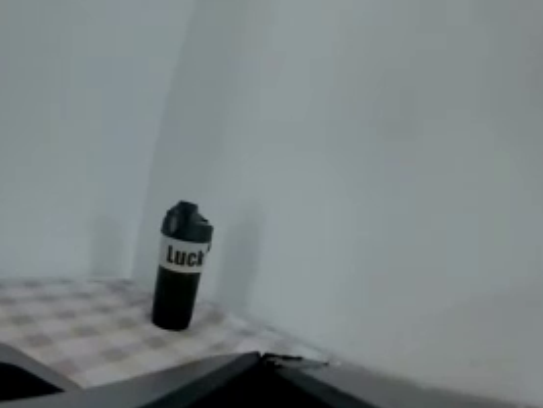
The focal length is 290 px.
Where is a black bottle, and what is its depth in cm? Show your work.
Pixel: (187, 269)
Opposite edges: (156, 264), (203, 270)
Size in pixels = √((203 - 156)² + (270 - 264)²) = 47 px
Real size ≈ 7.9 cm
Depth = focal length × real size / size in pixels = 290 × 7.9 / 47 = 48.7 cm
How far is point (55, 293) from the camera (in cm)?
48.9
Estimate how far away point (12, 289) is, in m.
0.44
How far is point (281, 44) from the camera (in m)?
0.64
